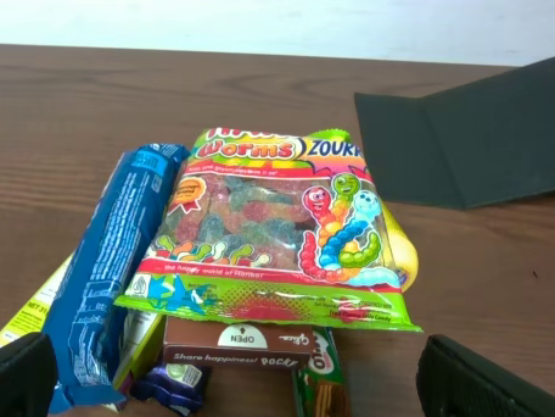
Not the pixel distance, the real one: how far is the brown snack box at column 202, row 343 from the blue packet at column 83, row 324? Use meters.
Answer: 0.056 meters
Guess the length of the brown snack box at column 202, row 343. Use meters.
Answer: 0.073 meters
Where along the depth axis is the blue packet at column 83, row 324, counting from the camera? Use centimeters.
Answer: 18.2 centimeters
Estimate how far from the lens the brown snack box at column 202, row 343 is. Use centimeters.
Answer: 19.1 centimeters
